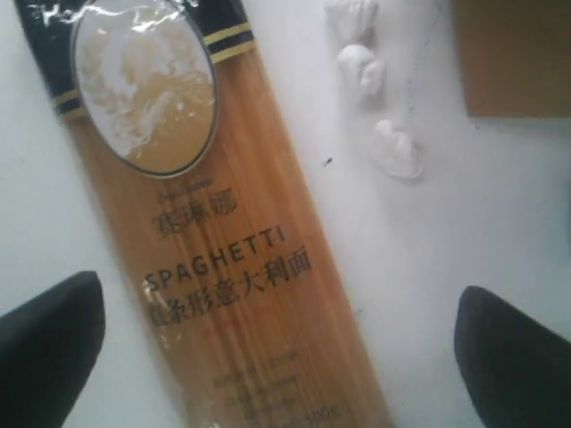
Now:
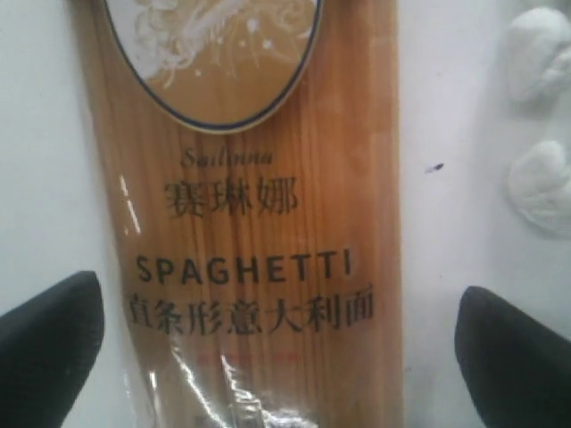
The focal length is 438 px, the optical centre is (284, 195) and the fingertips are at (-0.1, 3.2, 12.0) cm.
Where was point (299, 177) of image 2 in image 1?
[233, 186]
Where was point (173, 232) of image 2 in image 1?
[164, 249]
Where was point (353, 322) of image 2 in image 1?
[298, 273]
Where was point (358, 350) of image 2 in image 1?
[308, 292]
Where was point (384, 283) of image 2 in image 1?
[311, 241]
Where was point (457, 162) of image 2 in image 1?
[339, 154]
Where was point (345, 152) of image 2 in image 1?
[258, 163]
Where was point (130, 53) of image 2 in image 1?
[112, 144]
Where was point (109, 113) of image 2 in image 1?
[107, 187]
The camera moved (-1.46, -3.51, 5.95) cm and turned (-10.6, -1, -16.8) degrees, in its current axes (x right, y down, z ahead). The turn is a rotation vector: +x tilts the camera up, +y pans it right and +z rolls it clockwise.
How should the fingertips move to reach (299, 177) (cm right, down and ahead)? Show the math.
In image 1: (233, 186)
Lens distortion: small
Corrected for the turn = (233, 186) rotated by (10.6, 1, 16.8) degrees = (256, 91)
Parallax in y = 91 − 177 = -86 px
Pixels from centre = 91 − 195 = -104 px
Depth = (focal length × move down − pixels from centre × move ahead) ÷ parallax = (438 × (-3.51) − (-104) × 5.95) ÷ (-86) = (-1537.38 − (-618.8)) ÷ (-86) = -918.58 ÷ (-86) = 10.7 cm
Right of the camera = (x − centre x) × depth ÷ focal length = (299 − 284) × 10.7 ÷ 438 = 0.4 cm
Down from the camera = (y − centre y) × depth ÷ focal length = (177 − 195) × 10.7 ÷ 438 = -0.4 cm
From the fingertips = (right, down, depth) − fingertips = (0.4, -0.4, 10.7) − (-0.1, 3.2, 12.0) = (0.5, -3.6, -1.3) cm
Is that point where the fingertips would close? no
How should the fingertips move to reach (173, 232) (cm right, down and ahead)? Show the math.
In image 1: (164, 249)
Lens distortion: small
Corrected for the turn = (164, 249) rotated by (10.6, 1, 16.8) degrees = (173, 133)
Parallax in y = 133 − 232 = -99 px
Pixels from centre = 133 − 195 = -62 px
Depth = (focal length × move down − pixels from centre × move ahead) ÷ parallax = (438 × (-3.51) − (-62) × 5.95) ÷ (-99) = (-1537.38 − (-368.9)) ÷ (-99) = -1168.48 ÷ (-99) = 11.8 cm
Right of the camera = (x − centre x) × depth ÷ focal length = (173 − 284) × 11.8 ÷ 438 = -3.0 cm
Down from the camera = (y − centre y) × depth ÷ focal length = (232 − 195) × 11.8 ÷ 438 = 1.0 cm
From the fingertips = (right, down, depth) − fingertips = (-3.0, 1.0, 11.8) − (-0.1, 3.2, 12.0) = (-2.9, -2.2, -0.2) cm
Is that point where the fingertips would close? no
